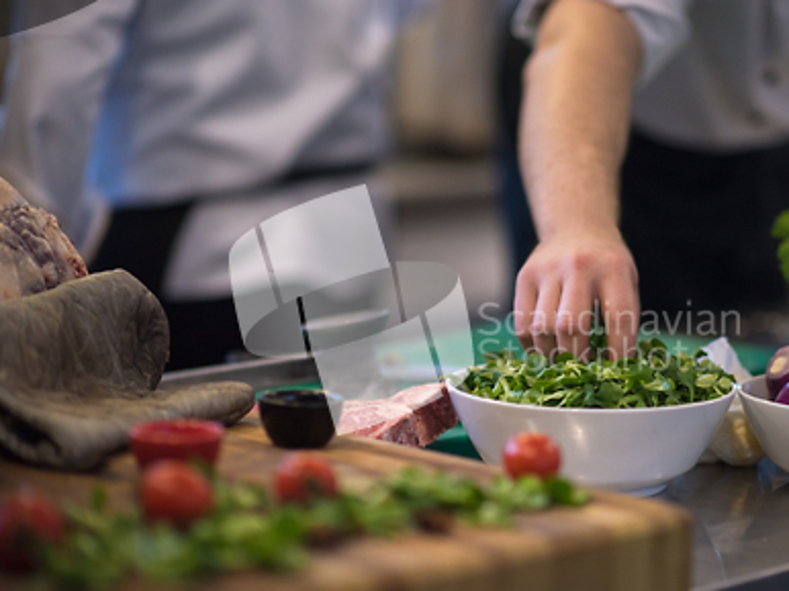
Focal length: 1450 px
What's the depth of the white bowl of salad located at (x=599, y=412) in this frame? I need it in cm.
Around 98.0 centimetres.
What's the depth of the spot at pixel (x=646, y=41) in this frame? I need it in cm.
Around 147.1 centimetres.
What's the depth of the raw meat cut located at (x=401, y=416) in this frame? I need it in cm.
Around 106.5 centimetres.
What's the depth of the salad greens pile located at (x=599, y=379) in this frame? I need it in cm.
Around 101.6 centimetres.
What's the depth of the spot at pixel (x=13, y=407) in this frame? I need it in cm.
Around 92.8 centimetres.
What's the depth of the spot at pixel (x=573, y=268) in this frame? I need it in cm.
Around 113.5 centimetres.
